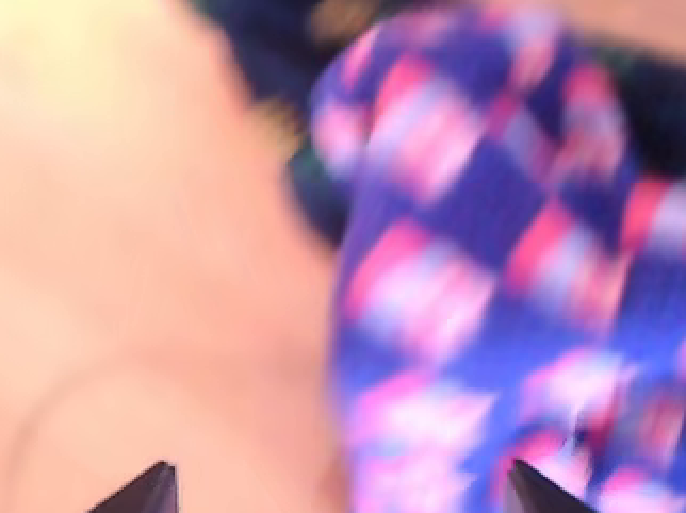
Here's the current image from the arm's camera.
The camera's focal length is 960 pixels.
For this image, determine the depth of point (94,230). 27.2cm.
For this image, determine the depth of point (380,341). 16.6cm.
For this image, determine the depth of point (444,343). 16.3cm.
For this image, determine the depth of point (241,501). 25.6cm.
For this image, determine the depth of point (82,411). 27.0cm.
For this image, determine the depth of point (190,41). 26.7cm.
